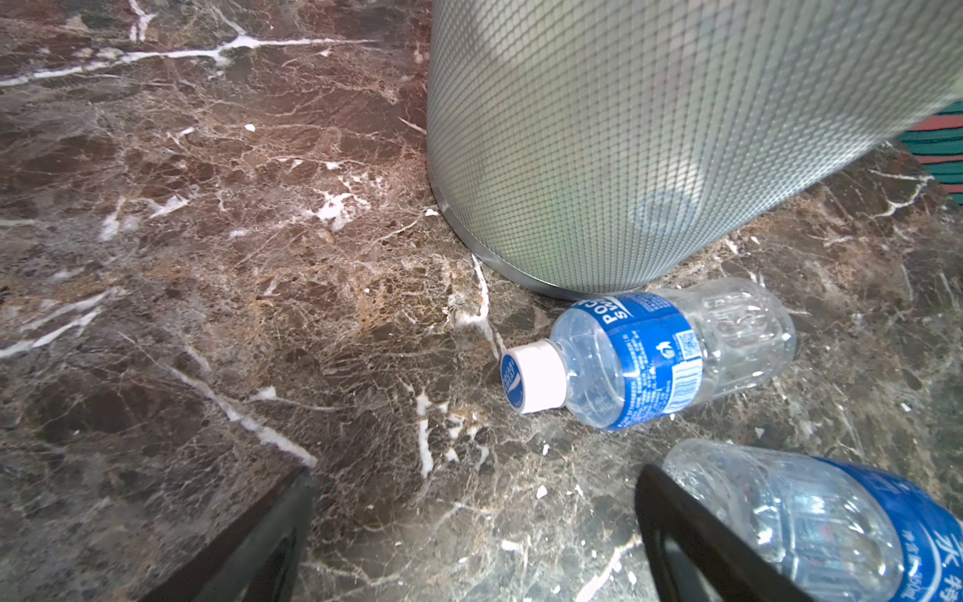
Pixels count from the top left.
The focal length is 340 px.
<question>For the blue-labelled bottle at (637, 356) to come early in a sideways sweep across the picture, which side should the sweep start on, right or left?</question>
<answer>right</answer>
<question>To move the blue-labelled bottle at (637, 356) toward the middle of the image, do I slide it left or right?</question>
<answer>left</answer>
